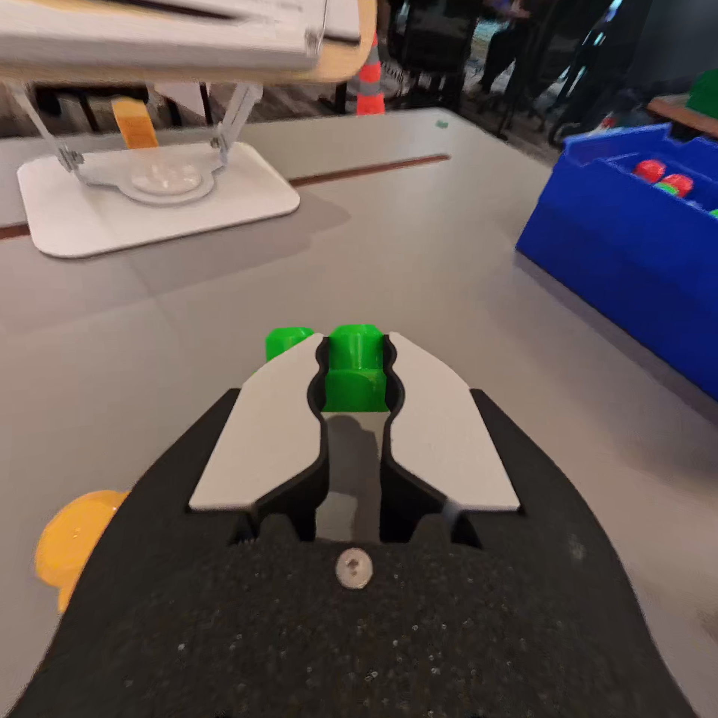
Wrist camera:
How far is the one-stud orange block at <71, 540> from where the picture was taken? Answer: Approximately 9.3 cm.
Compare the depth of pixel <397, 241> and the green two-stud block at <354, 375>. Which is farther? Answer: My answer is pixel <397, 241>.
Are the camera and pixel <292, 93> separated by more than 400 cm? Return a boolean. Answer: false
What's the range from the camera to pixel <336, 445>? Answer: That's 18.0 cm.
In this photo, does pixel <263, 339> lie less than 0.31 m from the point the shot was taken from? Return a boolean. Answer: true
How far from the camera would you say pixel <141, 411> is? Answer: Estimated at 17.5 cm.
